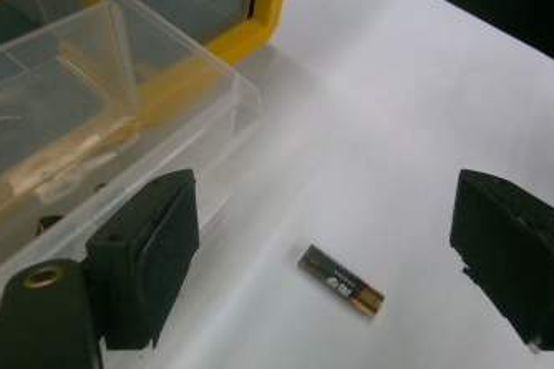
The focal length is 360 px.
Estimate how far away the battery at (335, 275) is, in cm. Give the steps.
Actual size: about 4.9 cm
Edge pixels: (304, 253), (379, 308)
Size in the image = sqrt((379 - 304)^2 + (308 - 253)^2) = 93 px
Depth = focal length * actual size / size in the image = 360 * 4.9 / 93 = 19.0 cm
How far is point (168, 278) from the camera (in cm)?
7.6
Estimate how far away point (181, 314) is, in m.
0.179
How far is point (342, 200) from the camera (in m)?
0.234
